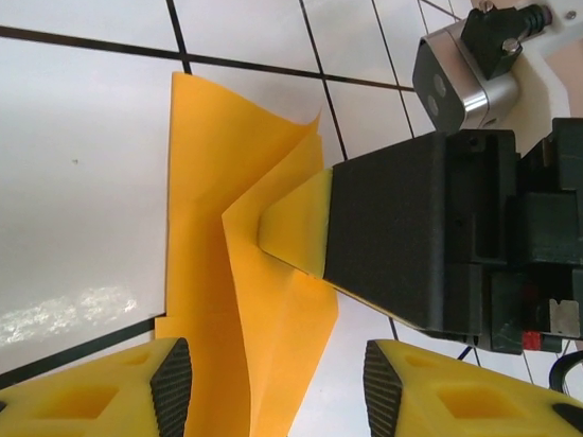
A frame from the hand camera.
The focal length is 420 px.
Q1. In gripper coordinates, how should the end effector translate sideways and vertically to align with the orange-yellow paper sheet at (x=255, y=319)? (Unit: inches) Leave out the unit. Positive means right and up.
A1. -0.3, -1.5

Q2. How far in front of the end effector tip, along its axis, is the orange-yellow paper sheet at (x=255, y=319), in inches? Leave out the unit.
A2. 2.2

